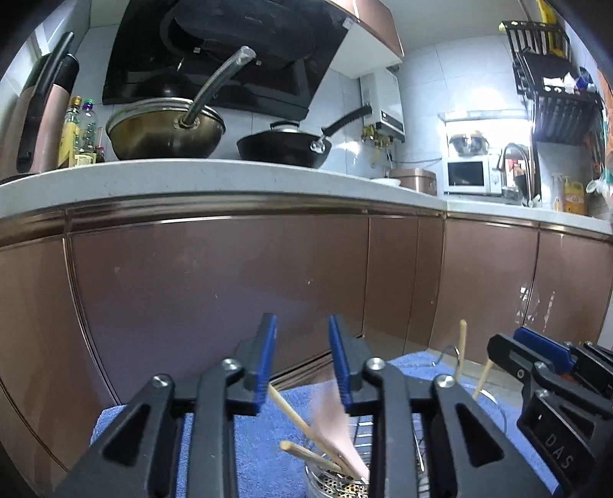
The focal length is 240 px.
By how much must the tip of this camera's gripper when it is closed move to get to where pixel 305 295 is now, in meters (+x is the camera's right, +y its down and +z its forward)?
(0.004, 0.035, 0.303)

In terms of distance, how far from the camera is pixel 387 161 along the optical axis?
1.50 m

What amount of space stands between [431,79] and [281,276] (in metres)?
1.85

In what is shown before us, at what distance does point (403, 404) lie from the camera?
5.7 centimetres

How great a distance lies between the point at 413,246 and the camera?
0.69 metres

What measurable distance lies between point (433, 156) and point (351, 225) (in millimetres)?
1332

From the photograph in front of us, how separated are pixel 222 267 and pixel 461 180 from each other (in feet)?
4.98

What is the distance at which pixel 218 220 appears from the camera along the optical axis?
310 mm

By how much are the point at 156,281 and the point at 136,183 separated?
0.427 feet

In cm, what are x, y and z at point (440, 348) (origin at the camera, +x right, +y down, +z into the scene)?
(67.3, 44.4, 95.1)

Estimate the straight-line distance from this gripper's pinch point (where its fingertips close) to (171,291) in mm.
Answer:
233

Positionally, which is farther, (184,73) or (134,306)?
(184,73)

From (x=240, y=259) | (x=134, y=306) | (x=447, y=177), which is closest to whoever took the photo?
(x=134, y=306)

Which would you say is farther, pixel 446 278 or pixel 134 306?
pixel 446 278

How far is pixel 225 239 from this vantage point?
321 millimetres

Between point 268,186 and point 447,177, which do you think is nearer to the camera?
point 268,186

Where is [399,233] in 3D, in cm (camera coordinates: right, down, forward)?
(26.9, -6.8, 62.2)

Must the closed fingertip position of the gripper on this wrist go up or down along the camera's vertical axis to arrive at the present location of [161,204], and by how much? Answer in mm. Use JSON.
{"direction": "up", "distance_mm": 103}

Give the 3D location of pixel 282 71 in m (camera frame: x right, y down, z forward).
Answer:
(-0.083, -0.755, 0.731)

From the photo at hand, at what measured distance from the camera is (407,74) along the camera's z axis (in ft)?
4.27

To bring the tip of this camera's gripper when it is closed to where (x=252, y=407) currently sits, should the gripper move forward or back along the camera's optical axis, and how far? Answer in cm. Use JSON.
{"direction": "back", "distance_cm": 6.5}

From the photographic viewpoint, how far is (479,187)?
3.593 ft

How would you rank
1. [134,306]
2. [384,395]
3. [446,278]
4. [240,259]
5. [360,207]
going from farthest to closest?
[446,278]
[360,207]
[240,259]
[134,306]
[384,395]

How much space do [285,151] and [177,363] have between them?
0.60 m

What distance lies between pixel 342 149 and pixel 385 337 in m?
1.03

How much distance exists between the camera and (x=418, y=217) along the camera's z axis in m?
0.70

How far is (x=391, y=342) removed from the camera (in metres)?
0.71
